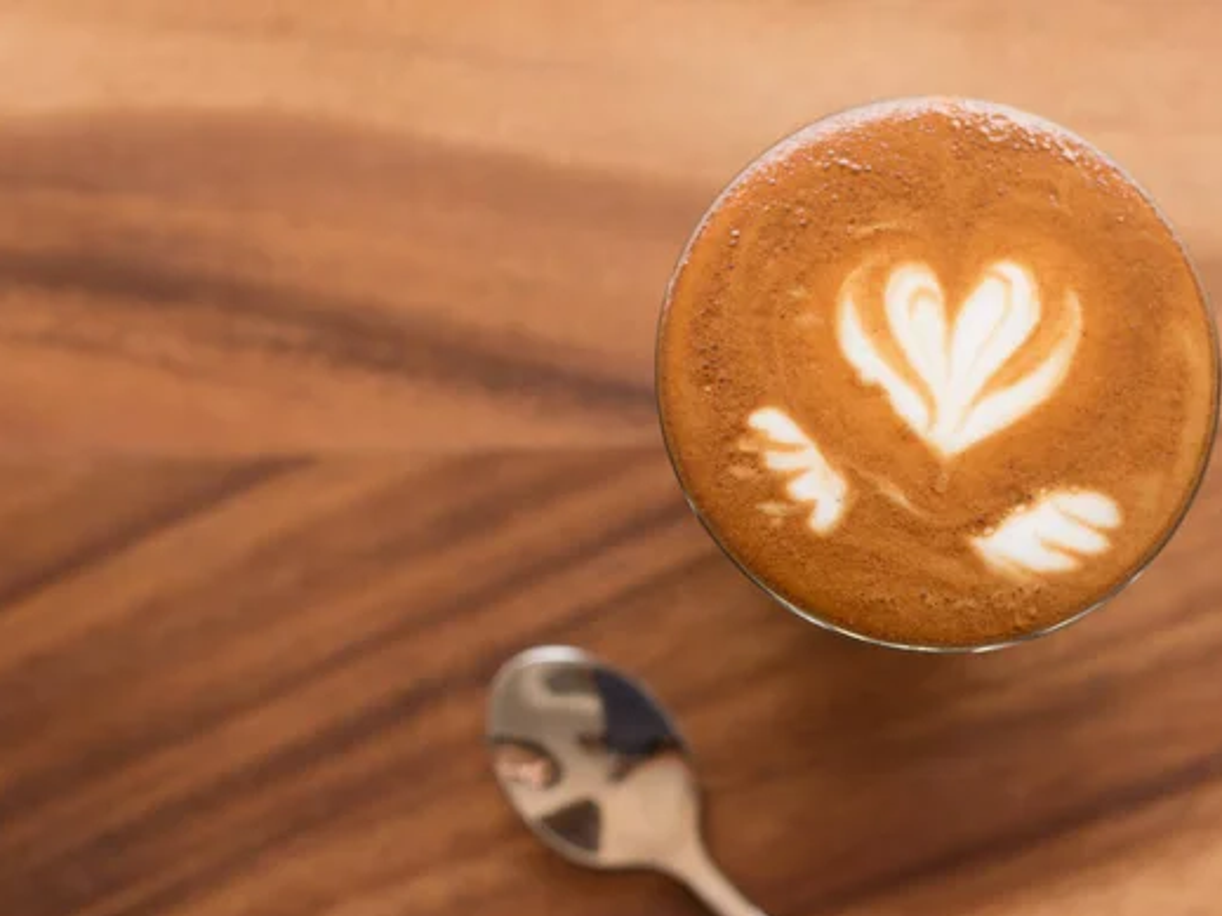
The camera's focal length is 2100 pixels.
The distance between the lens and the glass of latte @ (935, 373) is 12.1 inches.
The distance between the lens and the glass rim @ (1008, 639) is 12.1 inches.
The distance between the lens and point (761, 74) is 14.1 inches.
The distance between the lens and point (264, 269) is 14.2 inches.
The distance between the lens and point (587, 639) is 13.8 inches.
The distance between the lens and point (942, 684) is 13.7 inches.
